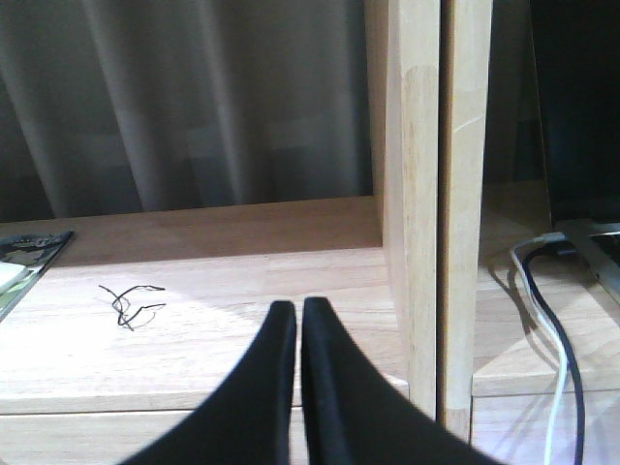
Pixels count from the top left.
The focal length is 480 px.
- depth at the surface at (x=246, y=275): 45.6 centimetres.
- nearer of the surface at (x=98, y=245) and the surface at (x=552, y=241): The surface at (x=552, y=241).
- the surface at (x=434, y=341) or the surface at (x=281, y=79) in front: The surface at (x=434, y=341).
